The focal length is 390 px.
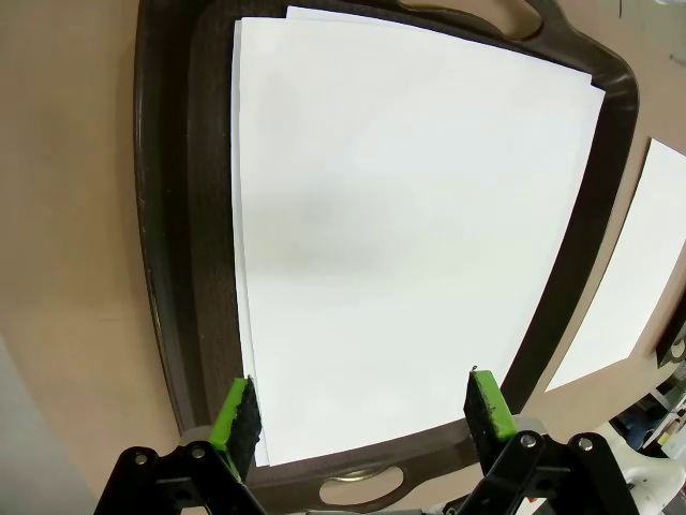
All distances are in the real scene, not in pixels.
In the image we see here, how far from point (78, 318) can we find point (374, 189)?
0.551 ft

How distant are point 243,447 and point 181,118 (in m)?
0.13

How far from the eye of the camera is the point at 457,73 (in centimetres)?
17.1

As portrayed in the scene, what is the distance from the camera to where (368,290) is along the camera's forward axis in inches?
8.73

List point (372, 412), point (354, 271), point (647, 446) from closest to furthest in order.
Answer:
point (354, 271)
point (372, 412)
point (647, 446)

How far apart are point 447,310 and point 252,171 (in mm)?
159

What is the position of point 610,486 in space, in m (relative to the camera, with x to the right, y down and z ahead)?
(0.064, 0.051, 0.069)

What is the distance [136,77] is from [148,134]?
0.079ft

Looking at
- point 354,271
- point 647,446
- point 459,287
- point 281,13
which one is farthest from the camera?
point 647,446

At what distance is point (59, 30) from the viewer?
10.1 centimetres

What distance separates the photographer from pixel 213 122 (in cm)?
14.7

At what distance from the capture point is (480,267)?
0.807ft

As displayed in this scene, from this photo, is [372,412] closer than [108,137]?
No

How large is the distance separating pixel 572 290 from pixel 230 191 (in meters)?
0.25

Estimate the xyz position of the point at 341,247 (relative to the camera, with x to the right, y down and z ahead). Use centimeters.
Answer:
(-0.4, -1.5, 20.1)

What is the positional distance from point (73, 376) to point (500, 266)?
281mm

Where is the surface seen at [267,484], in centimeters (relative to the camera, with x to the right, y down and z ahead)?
(-7.0, 17.9, 29.5)

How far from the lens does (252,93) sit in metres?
0.15

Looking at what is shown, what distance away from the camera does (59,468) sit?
209 millimetres

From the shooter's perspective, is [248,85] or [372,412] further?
[372,412]

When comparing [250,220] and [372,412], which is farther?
[372,412]

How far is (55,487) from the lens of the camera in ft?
0.71

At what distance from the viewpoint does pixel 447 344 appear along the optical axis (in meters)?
0.28
